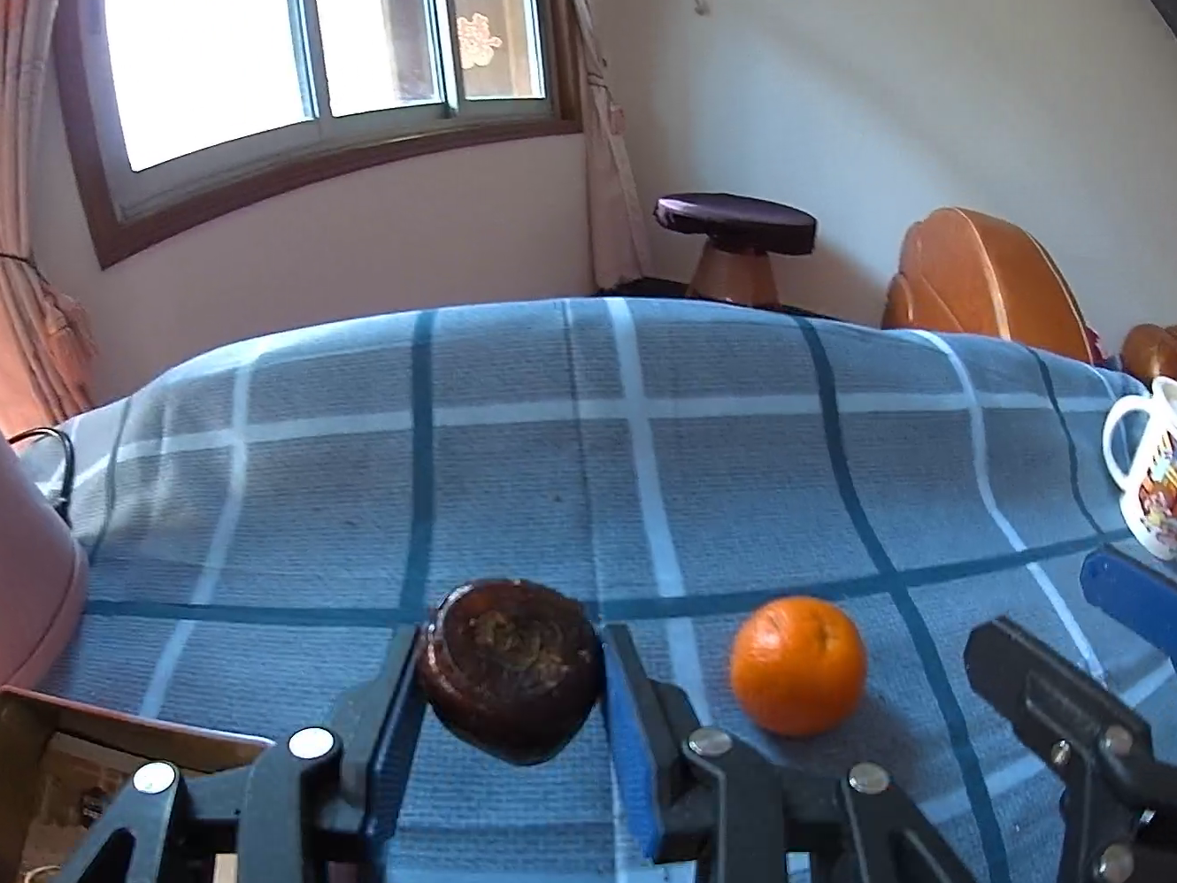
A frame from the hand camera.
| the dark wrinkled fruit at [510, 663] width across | 3.6 centimetres. |
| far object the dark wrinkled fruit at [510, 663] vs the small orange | The small orange. |
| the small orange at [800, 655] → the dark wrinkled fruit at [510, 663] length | 9.7 centimetres. |
